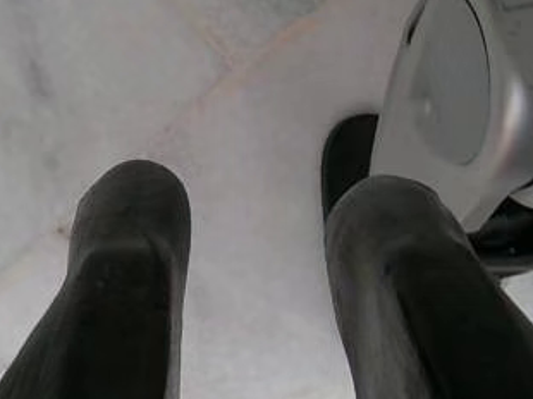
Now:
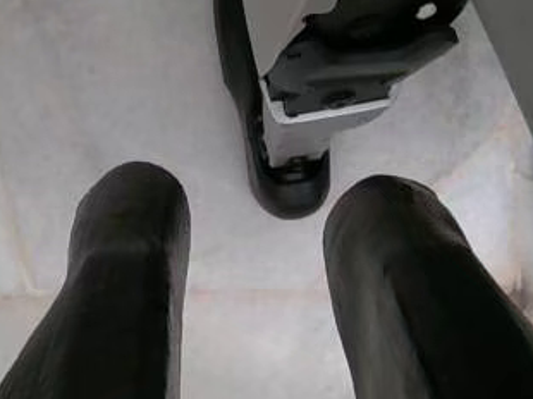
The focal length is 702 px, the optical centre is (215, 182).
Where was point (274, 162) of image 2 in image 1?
hidden
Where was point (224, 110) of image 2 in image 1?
[322, 263]
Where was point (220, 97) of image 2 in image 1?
[319, 250]
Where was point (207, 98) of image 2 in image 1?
[307, 251]
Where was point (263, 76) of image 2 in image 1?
hidden
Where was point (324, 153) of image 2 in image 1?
hidden
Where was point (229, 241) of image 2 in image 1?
[318, 385]
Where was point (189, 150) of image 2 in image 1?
[287, 297]
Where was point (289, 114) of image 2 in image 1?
hidden
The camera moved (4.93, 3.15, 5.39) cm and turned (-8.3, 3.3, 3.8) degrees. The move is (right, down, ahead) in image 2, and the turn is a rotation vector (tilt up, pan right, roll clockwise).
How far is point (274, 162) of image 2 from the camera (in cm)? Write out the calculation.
Same point in image 1: hidden, so can't triangulate
Depth ~ 49.9 cm
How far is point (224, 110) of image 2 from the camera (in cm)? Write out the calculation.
Same point in image 1: (322, 263)
Lens distortion: small
Corrected for the turn = (322, 263) rotated by (8.3, -3.3, -3.8) degrees = (282, 155)
Parallax in x = 282 - 224 = 58 px
Pixels from centre = 282 - 215 = 67 px
Depth = (focal length * move right - pixels from centre * move ahead) / parallax = (702 * 4.93 - 67 * 5.39) / 58 = (3460.86 - 361.13) / 58 = 3099.73 / 58 = 53.4 cm
